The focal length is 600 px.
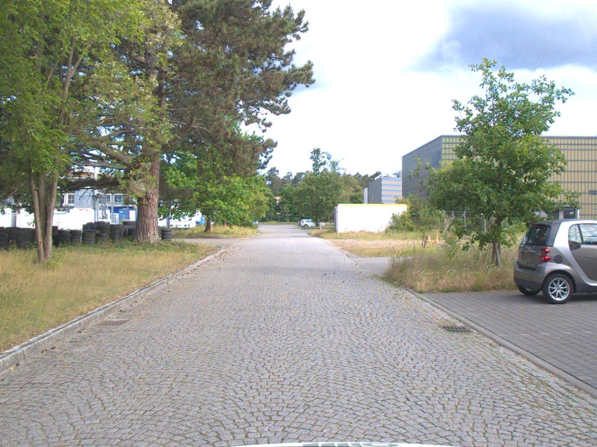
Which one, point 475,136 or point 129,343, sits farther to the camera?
point 475,136

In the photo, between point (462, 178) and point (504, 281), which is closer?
point (504, 281)

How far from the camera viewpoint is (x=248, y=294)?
1263 cm

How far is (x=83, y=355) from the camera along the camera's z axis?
7.16 meters

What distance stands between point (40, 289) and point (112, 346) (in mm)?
3997

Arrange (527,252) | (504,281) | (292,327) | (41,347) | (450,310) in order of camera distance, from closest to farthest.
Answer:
(41,347)
(292,327)
(450,310)
(527,252)
(504,281)

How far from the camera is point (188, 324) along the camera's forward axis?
918cm

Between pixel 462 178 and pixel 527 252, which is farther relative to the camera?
pixel 462 178

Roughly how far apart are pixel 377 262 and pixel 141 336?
1459 centimetres

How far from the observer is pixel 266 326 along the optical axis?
8.87m

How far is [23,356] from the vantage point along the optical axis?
7.06 metres

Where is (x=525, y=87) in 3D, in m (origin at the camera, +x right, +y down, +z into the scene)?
(6.02, -3.43, 15.76)

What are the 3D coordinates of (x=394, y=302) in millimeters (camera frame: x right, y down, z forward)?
(1910, 1489, 11882)

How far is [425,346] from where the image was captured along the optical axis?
744 cm

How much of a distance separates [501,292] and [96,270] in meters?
9.60

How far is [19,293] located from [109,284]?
291 cm

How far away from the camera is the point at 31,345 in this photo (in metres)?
7.41

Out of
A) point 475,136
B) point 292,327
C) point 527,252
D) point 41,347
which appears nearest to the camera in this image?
point 41,347

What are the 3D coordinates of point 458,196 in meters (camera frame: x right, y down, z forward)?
(4.13, -0.68, 15.41)

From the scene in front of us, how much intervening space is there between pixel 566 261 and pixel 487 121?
16.9ft

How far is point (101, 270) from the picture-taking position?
14.8m

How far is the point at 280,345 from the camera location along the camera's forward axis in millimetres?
7441

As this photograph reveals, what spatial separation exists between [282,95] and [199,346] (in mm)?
25306
